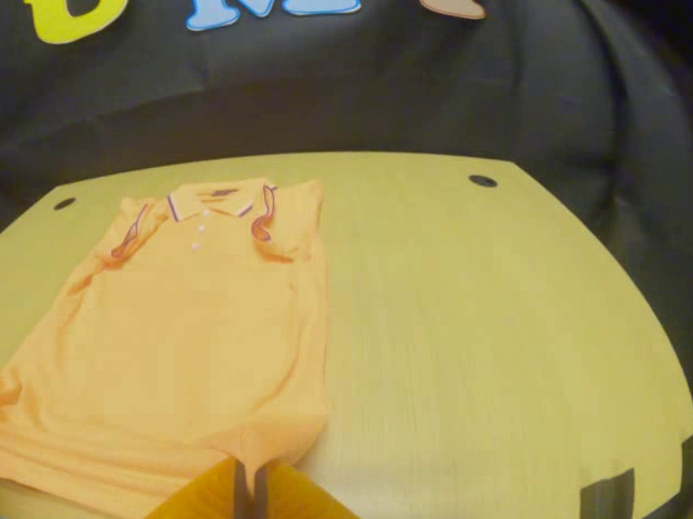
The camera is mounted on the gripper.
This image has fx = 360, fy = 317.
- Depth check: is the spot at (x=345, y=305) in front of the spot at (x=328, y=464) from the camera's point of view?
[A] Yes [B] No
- [B] No
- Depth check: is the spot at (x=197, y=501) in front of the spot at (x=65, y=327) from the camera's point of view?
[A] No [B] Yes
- [B] Yes
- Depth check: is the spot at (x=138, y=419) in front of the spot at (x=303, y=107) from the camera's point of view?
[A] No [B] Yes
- [B] Yes
